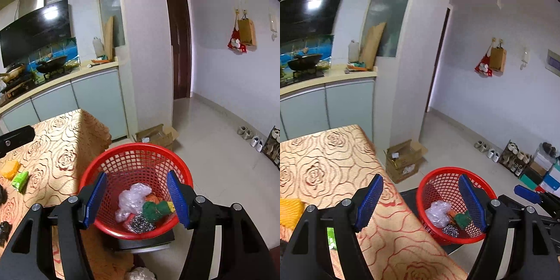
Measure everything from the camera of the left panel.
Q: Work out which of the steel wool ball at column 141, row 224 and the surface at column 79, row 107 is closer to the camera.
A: the steel wool ball at column 141, row 224
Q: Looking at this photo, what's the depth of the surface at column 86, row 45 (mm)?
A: 1100 mm
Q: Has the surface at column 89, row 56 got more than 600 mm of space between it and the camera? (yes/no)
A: yes
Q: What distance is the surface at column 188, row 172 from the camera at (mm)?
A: 229 mm
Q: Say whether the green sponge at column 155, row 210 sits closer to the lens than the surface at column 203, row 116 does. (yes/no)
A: yes
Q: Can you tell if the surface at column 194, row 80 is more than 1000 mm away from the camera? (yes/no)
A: yes
